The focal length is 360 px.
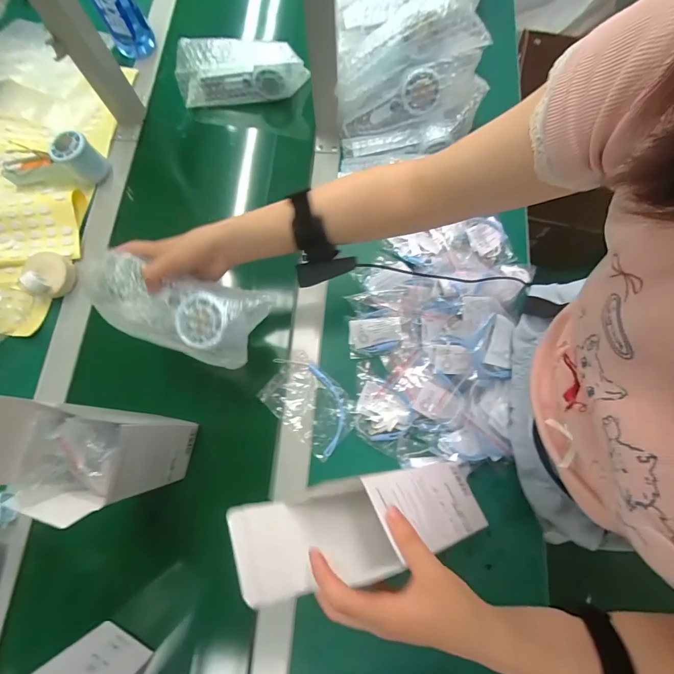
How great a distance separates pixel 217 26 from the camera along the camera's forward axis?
1092 mm

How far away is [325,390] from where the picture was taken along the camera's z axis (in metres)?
0.50

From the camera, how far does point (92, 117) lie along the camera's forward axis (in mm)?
601

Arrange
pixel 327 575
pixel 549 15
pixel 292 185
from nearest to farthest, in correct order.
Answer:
pixel 327 575 < pixel 292 185 < pixel 549 15

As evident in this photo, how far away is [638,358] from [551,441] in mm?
169

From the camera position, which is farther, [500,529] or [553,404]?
[500,529]

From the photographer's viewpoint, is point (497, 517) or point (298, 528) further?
point (497, 517)

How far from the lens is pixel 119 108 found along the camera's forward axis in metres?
0.59

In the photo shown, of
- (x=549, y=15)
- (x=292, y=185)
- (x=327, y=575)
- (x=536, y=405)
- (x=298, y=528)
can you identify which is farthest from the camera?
(x=549, y=15)

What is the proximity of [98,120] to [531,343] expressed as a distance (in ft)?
2.46

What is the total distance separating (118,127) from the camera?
23.99 inches

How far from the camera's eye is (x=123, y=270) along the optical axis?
1.316ft

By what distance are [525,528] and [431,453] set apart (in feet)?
0.47

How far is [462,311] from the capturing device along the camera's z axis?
0.49 m

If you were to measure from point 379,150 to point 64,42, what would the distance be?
0.45m

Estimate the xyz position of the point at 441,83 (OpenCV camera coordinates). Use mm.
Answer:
(143, -346, 497)

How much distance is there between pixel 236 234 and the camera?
1.242 ft

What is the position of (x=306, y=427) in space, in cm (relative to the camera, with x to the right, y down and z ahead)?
(-4.2, 12.2, 49.0)

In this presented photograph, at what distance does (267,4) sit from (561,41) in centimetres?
89.2

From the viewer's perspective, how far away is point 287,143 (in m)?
0.71

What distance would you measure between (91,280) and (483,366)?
588mm

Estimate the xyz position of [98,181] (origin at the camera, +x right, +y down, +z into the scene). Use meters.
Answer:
(-0.381, -0.249, 0.583)

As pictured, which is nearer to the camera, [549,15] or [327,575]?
[327,575]
